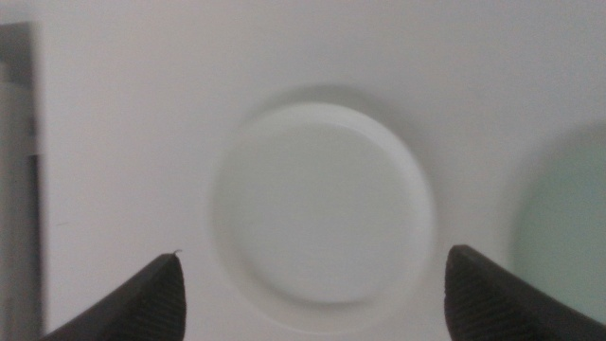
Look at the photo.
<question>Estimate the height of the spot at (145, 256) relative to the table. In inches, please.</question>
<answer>It's 0.0 inches up.</answer>
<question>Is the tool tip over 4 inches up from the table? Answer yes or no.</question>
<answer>yes</answer>
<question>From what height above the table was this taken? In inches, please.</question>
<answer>The camera is at 14.3 inches.</answer>
